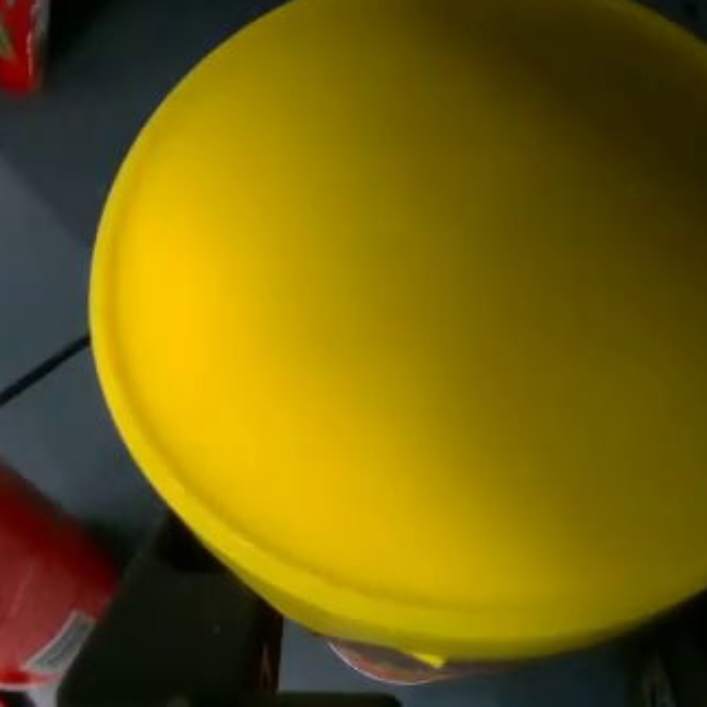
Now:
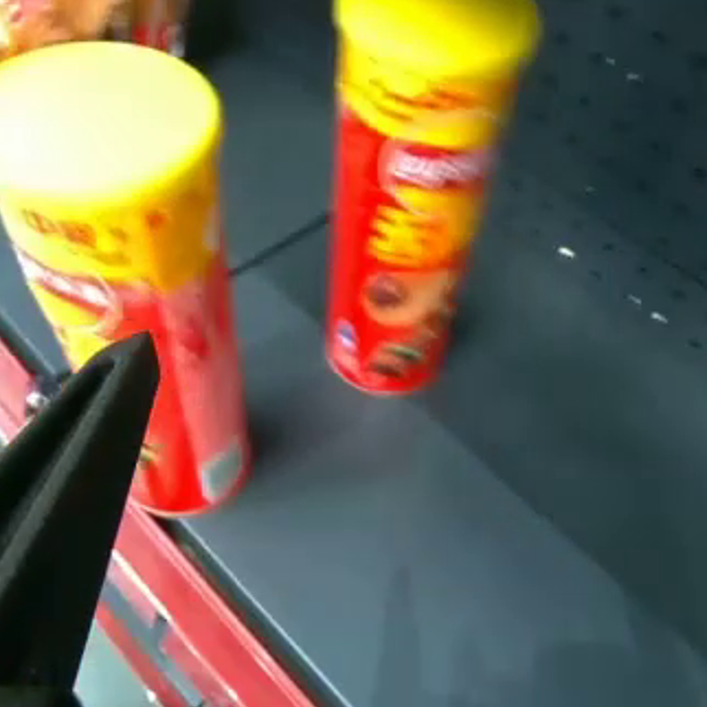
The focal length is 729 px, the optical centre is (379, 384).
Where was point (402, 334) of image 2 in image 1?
hidden
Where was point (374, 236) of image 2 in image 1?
hidden
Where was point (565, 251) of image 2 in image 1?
hidden
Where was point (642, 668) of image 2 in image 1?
out of view
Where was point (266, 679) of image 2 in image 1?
out of view
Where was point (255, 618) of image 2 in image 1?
out of view
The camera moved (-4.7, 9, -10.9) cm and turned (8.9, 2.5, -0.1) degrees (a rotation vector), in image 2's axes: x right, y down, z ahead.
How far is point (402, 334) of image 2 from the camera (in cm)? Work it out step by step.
In image 1: hidden, so can't triangulate
Depth: about 36.0 cm
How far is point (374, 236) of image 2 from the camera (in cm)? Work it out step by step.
In image 1: hidden, so can't triangulate
Depth: about 30.7 cm
